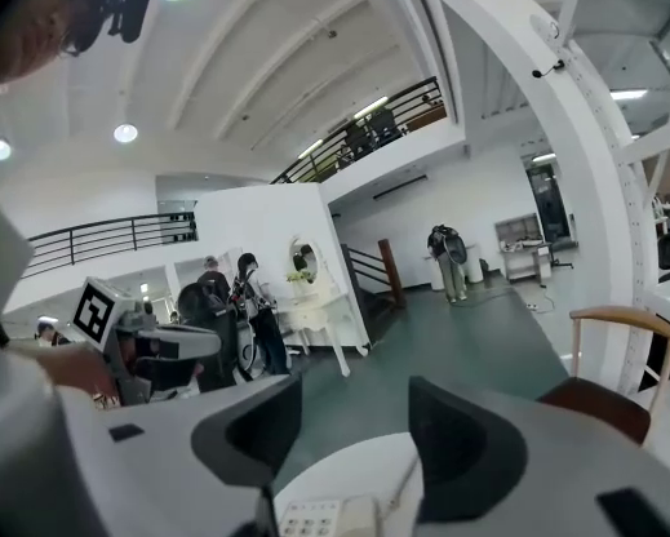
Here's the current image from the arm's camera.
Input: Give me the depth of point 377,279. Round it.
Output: 12 ft
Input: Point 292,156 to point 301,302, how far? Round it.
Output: 23 ft
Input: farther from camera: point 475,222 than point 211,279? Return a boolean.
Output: true
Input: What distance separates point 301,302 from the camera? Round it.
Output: 8 ft
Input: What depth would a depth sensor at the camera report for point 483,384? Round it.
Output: 3 ft
